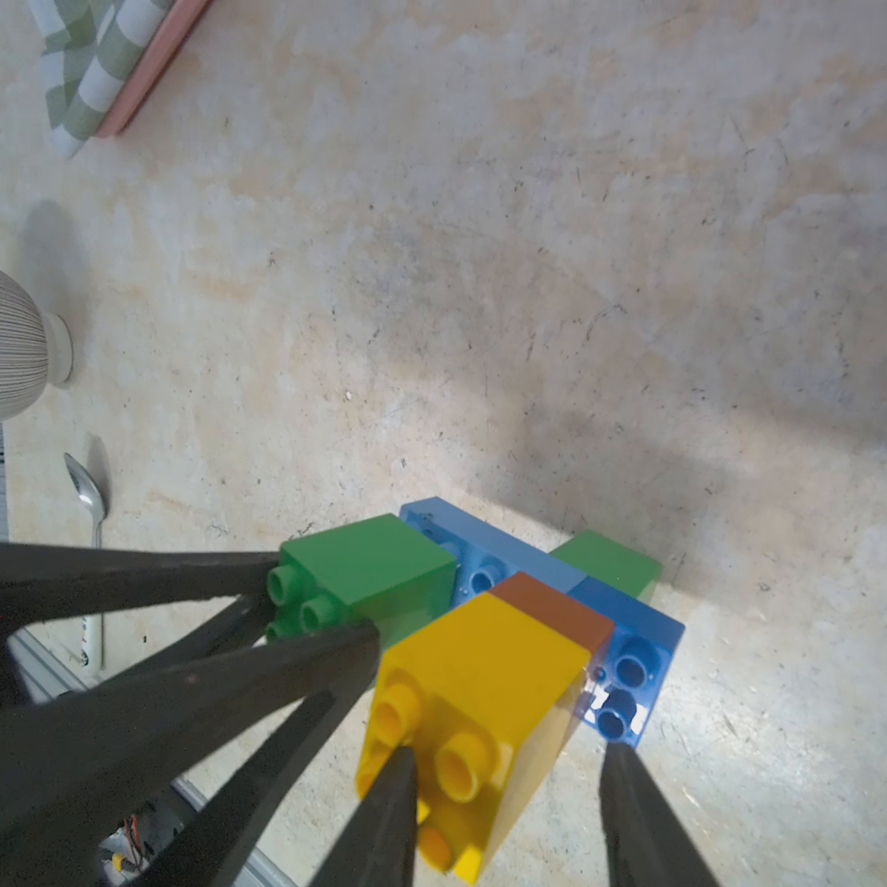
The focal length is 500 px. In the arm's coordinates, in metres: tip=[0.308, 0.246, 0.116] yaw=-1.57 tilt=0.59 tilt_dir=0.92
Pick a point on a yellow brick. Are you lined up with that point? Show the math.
Yellow brick: pixel (485, 675)
Going straight down, the gripper lands at: (522, 754)
Gap right in the picture ≈ -0.005 m
Gap up in the picture ≈ 0.016 m
Picture right, in the arm's axes = (cos(yaw), sin(yaw)) = (cos(-1.57), sin(-1.57)) = (0.001, -1.000)
Picture up, in the arm's axes = (-sin(yaw), cos(yaw)) = (1.000, 0.001)
Move = gap right × picture right + gap up × picture up = -0.005 × (0.001, -1.000) + 0.016 × (1.000, 0.001) = (0.016, 0.005) m
Goal = tip + move = (0.308, 0.246) + (0.016, 0.005) = (0.324, 0.251) m
Length of the move = √(0.016² + 0.005²) = 0.017 m
Lined up (within 0.02 m)? 0.017 < 0.02, so yes
